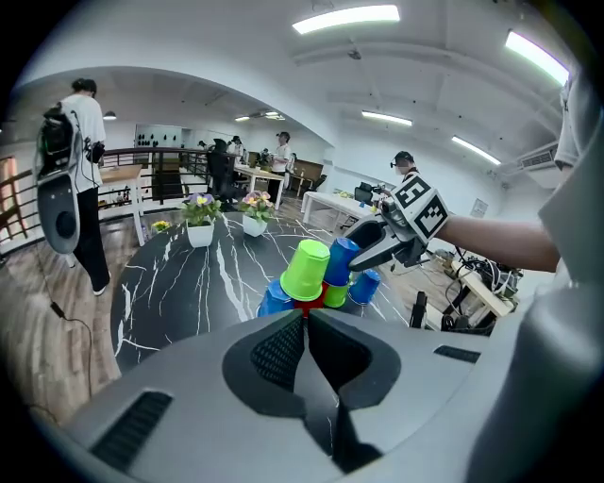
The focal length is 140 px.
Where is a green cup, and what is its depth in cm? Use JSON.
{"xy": [303, 277], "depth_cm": 20.2}
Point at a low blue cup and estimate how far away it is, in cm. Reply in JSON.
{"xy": [276, 301], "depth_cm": 20.6}
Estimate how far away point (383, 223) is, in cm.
24.9
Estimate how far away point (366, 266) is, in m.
0.228
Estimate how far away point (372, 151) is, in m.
3.686
